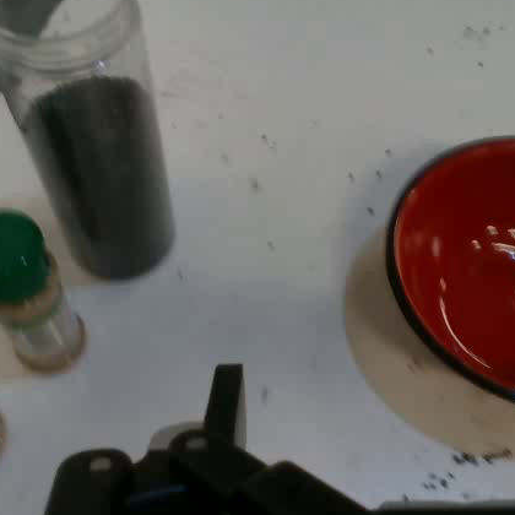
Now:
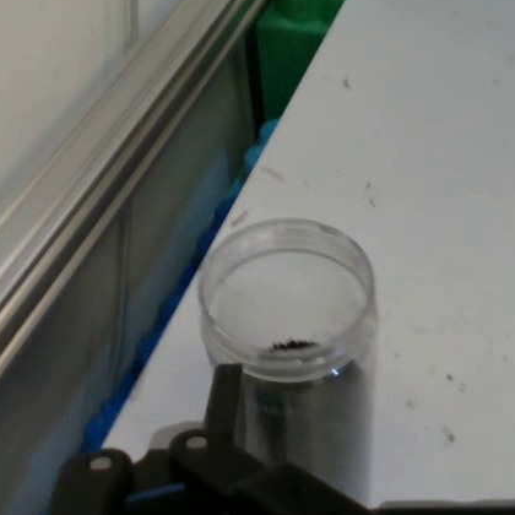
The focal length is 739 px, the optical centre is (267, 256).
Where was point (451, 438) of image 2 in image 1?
[255, 186]
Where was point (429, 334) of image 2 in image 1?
[254, 101]
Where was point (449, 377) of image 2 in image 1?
[262, 136]
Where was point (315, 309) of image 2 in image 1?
[84, 18]
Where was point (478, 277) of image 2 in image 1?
[307, 54]
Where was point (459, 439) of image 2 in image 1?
[263, 187]
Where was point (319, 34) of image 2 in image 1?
out of view
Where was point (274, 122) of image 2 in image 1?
out of view
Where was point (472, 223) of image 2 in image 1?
[312, 4]
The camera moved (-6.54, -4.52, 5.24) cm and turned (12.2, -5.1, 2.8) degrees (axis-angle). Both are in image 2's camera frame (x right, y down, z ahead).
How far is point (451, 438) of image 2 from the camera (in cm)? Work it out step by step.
In image 1: (255, 186)
Lens distortion: small
With the camera's turn undone = (255, 186) rotated by (-12.2, 5.1, -2.8) degrees = (322, 343)
Disparity in x = 322 - 451 = -129 px
Pixels from centre = 322 - 267 = 55 px
Depth = (focal length * move right - pixels from centre * move ahead) / disparity = (739 * (-6.54) - 55 * 5.24) / (-129) = (-4833.06 - 288.2) / (-129) = -5121.26 / (-129) = 39.7 cm
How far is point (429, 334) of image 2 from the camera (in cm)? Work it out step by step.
In image 1: (254, 101)
Lens distortion: small
With the camera's turn undone = (254, 101) rotated by (-12.2, 5.1, -2.8) degrees = (316, 260)
Disparity in x = 316 - 429 = -113 px
Pixels from centre = 316 - 267 = 49 px
Depth = (focal length * move right - pixels from centre * move ahead) / disparity = (739 * (-6.54) - 49 * 5.24) / (-113) = (-4833.06 - 256.76) / (-113) = -5089.82 / (-113) = 45.0 cm
